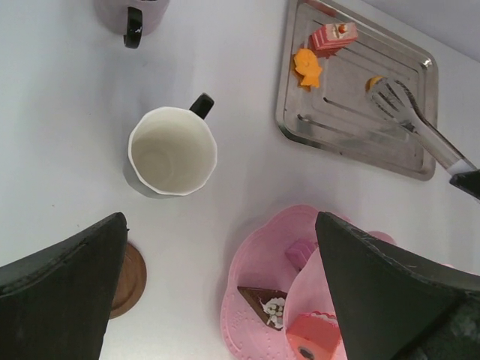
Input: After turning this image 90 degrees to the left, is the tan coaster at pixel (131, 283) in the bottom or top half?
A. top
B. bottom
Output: B
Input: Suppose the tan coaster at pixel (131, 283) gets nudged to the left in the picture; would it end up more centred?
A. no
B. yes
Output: A
